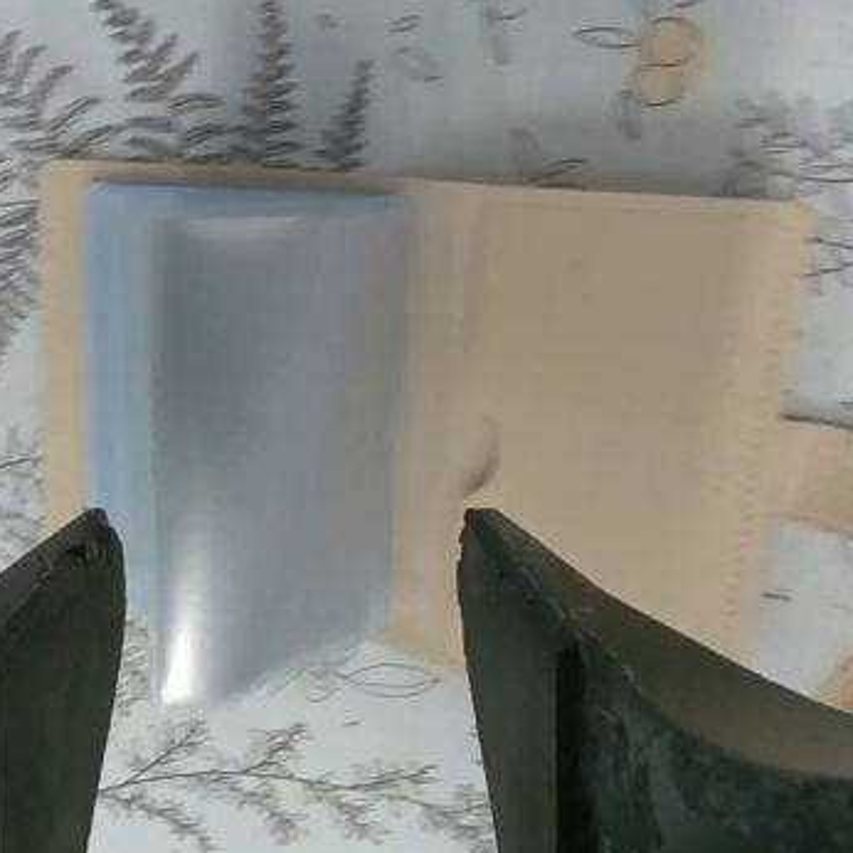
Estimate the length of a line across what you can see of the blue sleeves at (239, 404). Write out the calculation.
Actual span ~ 11.1 cm
Opposite edges: (227, 699), (249, 189)
Apparent span = sqrt((249 - 227)**2 + (699 - 189)**2) = 510 px
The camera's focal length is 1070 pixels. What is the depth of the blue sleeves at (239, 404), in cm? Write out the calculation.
Distance = focal length * actual span / apparent span = 1070 * 11.1 / 510 = 23.3 cm
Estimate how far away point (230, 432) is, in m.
0.221
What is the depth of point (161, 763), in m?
0.274
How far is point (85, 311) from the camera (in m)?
0.242
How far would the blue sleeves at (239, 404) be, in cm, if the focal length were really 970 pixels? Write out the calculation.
Distance = focal length * actual span / apparent span = 970 * 11.1 / 510 = 21.1 cm
